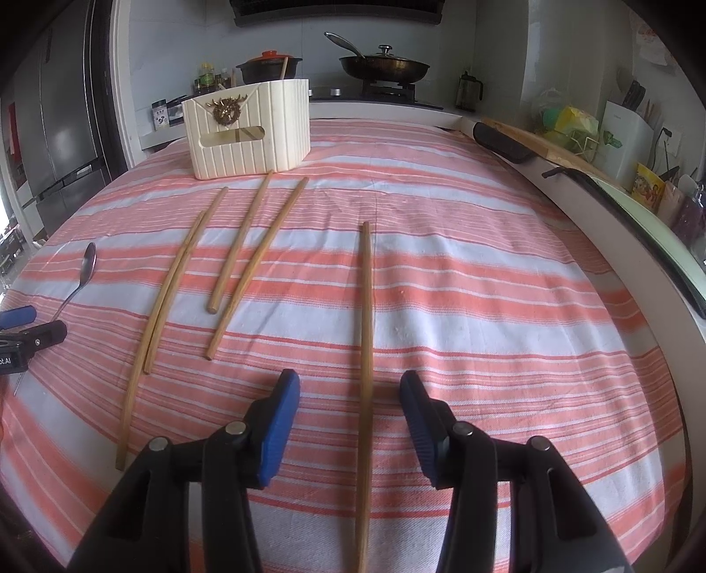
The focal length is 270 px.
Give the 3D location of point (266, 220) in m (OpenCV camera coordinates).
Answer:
(-0.073, -0.074, 0.224)

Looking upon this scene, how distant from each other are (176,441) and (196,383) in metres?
0.033

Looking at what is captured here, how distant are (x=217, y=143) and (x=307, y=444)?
1.173 ft

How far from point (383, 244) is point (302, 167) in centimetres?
19.6

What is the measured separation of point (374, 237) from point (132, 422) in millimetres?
207

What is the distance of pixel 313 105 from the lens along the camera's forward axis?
58.5 centimetres

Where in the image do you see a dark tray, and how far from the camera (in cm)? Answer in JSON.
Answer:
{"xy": [503, 141], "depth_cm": 38.8}

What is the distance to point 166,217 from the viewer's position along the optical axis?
0.242 meters

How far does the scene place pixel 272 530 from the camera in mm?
75

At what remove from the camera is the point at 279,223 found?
0.715 feet

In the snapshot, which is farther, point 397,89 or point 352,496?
point 397,89

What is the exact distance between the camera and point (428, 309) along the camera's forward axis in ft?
0.511

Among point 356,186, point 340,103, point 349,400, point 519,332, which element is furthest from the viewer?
point 340,103

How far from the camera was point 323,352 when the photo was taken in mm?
136

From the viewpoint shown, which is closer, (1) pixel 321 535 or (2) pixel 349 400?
(1) pixel 321 535

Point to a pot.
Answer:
[269,66]

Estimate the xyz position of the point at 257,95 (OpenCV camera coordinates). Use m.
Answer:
(-0.106, -0.244, 0.233)

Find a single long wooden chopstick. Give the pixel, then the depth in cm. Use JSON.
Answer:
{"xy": [365, 352], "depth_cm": 13.6}

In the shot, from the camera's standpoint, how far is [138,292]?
0.162 metres

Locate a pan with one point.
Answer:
(384,66)

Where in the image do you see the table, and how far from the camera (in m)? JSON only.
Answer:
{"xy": [507, 287], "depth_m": 0.172}

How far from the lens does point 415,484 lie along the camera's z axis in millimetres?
89
